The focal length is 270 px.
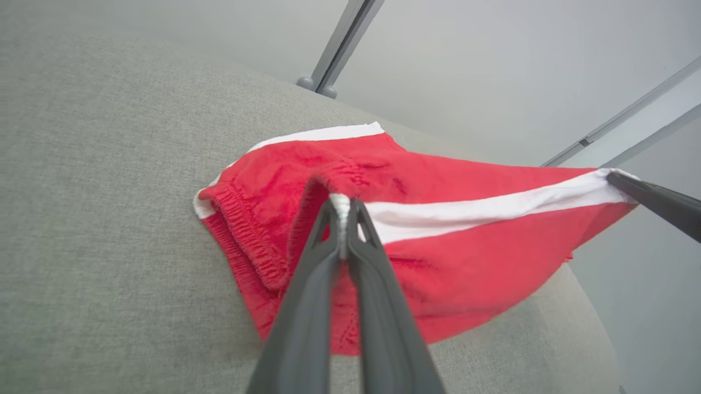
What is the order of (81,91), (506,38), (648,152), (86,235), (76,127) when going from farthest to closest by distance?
(648,152) > (506,38) > (81,91) > (76,127) > (86,235)

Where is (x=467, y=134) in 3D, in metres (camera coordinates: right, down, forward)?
(0.415, -0.187, 0.941)

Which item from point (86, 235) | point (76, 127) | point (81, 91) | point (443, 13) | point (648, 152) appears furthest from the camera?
point (648, 152)

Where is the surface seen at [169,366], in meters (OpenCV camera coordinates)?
(-0.097, 0.096, 0.139)

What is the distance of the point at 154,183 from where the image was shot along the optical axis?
0.189 m

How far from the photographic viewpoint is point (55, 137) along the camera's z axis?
0.174m

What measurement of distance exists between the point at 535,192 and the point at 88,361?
298 millimetres

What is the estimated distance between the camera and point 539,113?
0.913 m

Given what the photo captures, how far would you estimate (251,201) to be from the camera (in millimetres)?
203

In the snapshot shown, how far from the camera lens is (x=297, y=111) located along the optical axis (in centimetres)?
33.7

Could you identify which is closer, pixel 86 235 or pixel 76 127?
pixel 86 235

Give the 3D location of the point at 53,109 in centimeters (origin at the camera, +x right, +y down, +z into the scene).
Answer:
(-21.6, -5.7, 18.5)

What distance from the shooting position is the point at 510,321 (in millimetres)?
302

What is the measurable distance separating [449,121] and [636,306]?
3.177 ft

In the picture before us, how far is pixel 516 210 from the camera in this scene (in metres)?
0.190

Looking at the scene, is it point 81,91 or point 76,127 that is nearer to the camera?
point 76,127

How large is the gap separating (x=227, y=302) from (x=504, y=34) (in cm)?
83.0

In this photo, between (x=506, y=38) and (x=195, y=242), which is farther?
(x=506, y=38)

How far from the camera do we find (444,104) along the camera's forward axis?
820mm

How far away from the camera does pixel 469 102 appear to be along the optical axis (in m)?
0.826

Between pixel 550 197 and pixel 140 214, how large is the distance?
302mm

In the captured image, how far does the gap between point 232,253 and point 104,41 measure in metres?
0.259

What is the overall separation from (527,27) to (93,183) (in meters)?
0.887
